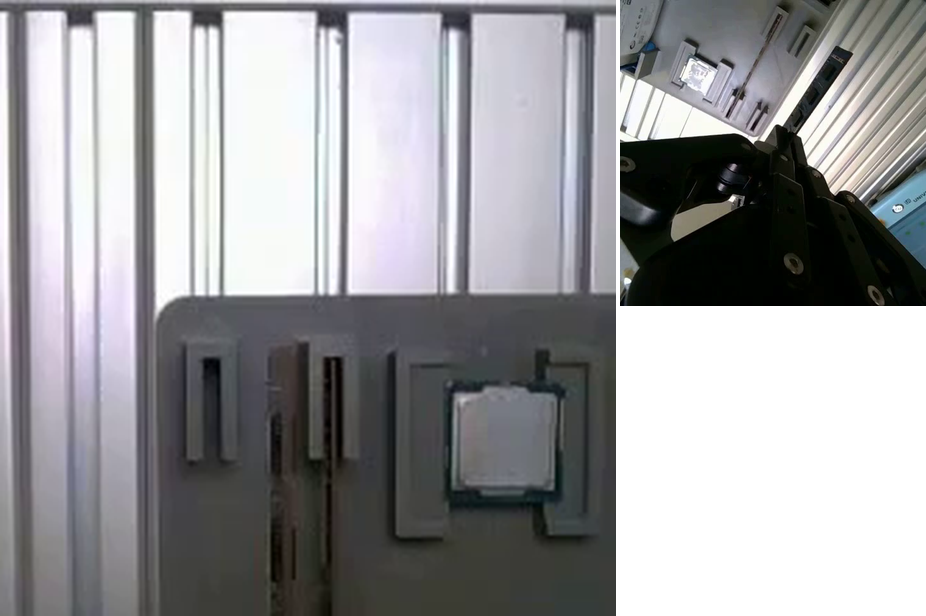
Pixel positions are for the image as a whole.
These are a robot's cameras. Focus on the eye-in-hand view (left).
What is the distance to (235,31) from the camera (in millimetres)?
358

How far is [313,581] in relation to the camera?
340 mm

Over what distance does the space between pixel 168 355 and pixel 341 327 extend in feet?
0.18

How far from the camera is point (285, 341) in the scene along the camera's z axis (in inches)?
13.57

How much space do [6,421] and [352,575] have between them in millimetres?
120

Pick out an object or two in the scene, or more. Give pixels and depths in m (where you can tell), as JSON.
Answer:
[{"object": "CPU", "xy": [508, 439], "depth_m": 0.340}, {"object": "ram", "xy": [288, 584]}]

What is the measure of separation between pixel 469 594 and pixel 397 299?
0.10m

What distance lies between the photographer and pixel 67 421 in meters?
0.34

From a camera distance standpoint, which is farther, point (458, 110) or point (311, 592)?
point (458, 110)

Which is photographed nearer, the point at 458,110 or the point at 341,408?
the point at 341,408

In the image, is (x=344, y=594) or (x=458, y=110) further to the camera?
(x=458, y=110)

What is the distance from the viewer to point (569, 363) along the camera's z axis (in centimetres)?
34.6

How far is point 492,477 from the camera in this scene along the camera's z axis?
0.34 m

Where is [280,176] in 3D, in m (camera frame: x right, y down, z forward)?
(-0.009, -0.040, 0.356)

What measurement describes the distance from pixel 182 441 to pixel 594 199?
0.499 ft

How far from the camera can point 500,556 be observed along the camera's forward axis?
349mm

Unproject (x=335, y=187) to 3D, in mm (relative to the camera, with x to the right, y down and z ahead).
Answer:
(8, -37, 358)

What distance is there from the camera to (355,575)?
34.3 centimetres
